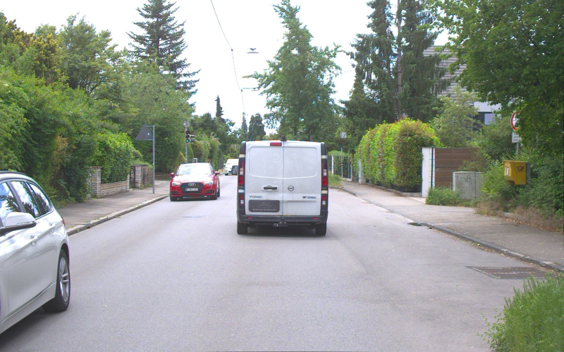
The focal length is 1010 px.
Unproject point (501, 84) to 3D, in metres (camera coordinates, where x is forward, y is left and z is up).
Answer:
(22.73, -4.99, 1.97)

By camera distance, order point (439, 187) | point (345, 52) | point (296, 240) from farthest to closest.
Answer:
point (345, 52), point (439, 187), point (296, 240)

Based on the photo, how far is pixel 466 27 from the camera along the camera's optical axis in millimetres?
22464

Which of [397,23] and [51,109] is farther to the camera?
[397,23]

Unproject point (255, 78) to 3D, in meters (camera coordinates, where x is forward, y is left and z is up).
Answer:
(66.42, 1.63, 6.16)

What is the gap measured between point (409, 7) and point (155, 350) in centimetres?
5672

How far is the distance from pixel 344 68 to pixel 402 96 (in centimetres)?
601

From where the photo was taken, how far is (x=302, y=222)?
1941 centimetres

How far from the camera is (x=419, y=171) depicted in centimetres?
4194

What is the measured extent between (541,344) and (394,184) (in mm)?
41259

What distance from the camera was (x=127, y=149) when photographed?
38921 mm

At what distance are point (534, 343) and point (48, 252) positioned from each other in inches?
185

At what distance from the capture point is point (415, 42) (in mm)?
62527

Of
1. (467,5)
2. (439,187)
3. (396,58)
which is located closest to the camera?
(467,5)

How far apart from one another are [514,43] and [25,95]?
39.2 feet

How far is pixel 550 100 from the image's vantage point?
2191 cm

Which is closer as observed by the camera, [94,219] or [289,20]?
[94,219]

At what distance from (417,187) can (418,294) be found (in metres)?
30.8

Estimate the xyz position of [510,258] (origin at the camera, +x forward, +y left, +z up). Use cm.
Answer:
(1661, -380, -142)

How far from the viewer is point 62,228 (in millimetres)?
9973

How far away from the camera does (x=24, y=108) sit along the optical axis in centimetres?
2433

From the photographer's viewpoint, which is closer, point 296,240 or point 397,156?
point 296,240

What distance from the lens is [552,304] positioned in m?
6.51
